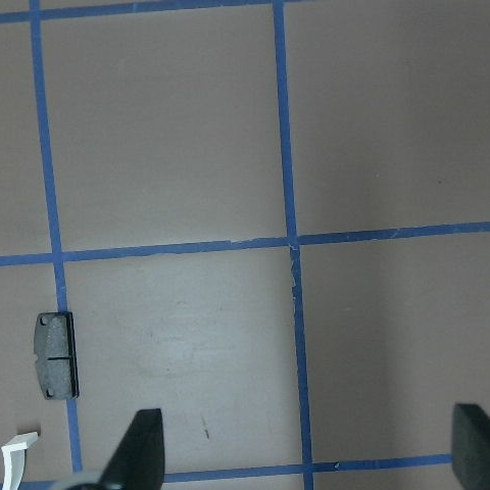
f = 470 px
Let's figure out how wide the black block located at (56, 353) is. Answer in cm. approx. 4.1 cm
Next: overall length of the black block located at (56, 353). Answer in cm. approx. 8.8 cm
